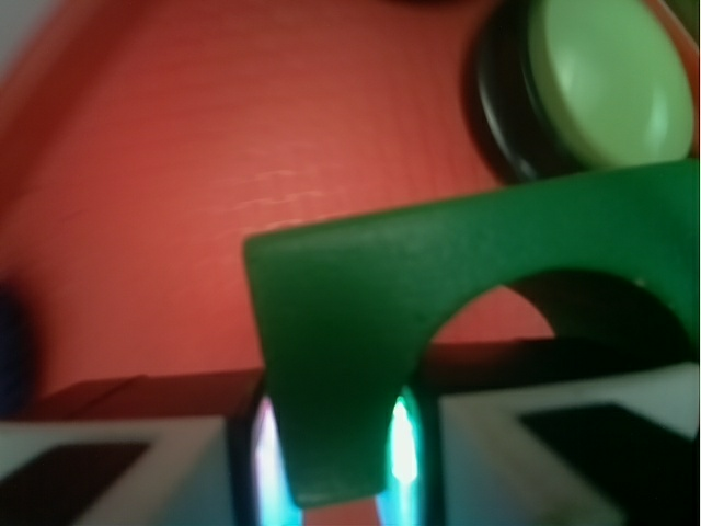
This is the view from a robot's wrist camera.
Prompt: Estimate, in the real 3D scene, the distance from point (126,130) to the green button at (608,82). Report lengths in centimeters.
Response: They're about 15.1 cm apart.

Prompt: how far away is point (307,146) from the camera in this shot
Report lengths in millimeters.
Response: Approximately 122 mm.

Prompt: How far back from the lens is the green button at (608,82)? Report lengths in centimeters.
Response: The depth is 9.9 cm.

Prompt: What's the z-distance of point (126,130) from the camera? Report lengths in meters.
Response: Roughly 0.114 m from the viewpoint.

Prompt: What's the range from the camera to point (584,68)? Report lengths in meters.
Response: 0.098 m.

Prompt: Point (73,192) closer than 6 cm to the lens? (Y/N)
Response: N

